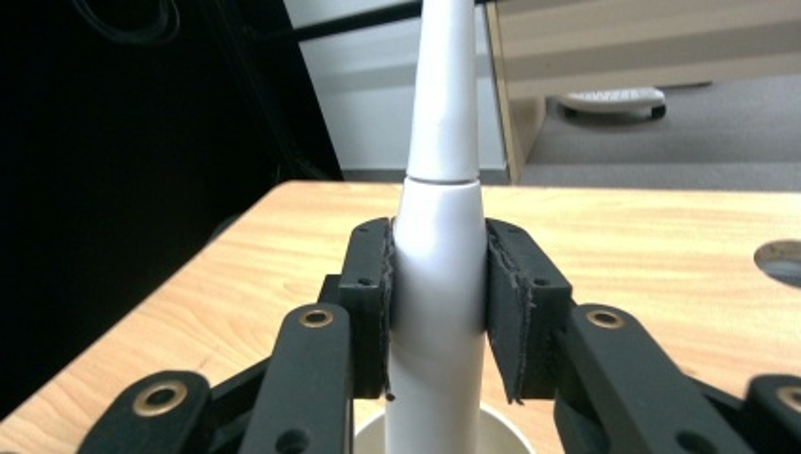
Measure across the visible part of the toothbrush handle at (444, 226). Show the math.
Real size ≈ 2.0 cm
Opposite edges: (393, 225), (484, 228)
Apparent size = √((484 − 393)² + (228 − 225)²) = 91 px
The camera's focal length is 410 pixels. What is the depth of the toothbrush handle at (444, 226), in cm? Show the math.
Distance = focal length × real size ÷ apparent size = 410 × 2.0 ÷ 91 = 9.0 cm
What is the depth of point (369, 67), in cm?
142.0
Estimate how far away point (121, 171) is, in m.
1.134
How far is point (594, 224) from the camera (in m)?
0.353
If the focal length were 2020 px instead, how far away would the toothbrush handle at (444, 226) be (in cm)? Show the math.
Distance = focal length × real size ÷ apparent size = 2020 × 2.0 ÷ 91 = 44.4 cm
